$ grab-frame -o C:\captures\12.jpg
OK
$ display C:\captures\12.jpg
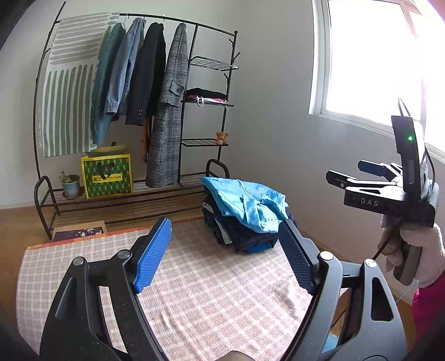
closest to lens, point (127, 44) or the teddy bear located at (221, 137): Point (127, 44)
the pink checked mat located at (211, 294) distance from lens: 41cm
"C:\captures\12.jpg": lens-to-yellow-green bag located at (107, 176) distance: 88cm
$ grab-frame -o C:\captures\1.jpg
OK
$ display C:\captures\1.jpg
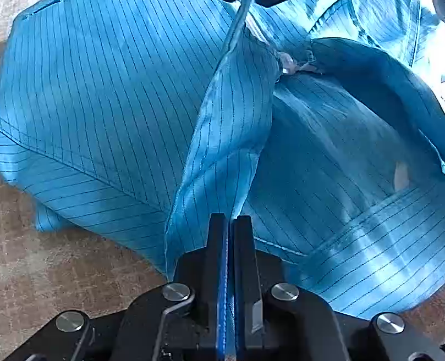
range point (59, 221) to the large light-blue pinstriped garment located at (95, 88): 8cm
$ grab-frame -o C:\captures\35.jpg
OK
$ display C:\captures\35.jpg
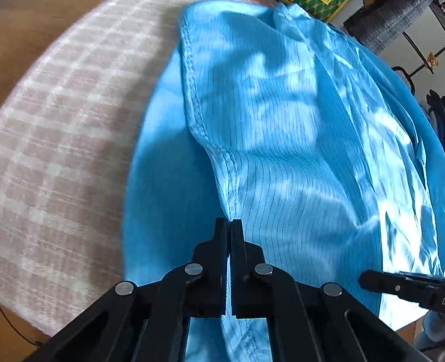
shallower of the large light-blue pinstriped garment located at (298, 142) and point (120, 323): Point (120, 323)
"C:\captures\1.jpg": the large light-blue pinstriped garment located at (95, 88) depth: 19cm
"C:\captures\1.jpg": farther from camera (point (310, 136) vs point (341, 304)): Point (310, 136)
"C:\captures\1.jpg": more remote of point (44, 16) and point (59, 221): Point (44, 16)
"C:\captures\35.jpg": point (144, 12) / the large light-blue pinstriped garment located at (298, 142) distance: 30cm
